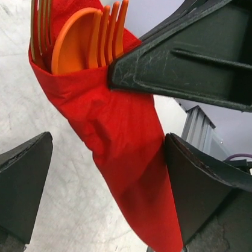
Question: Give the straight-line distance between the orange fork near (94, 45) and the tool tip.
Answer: About 64 millimetres.

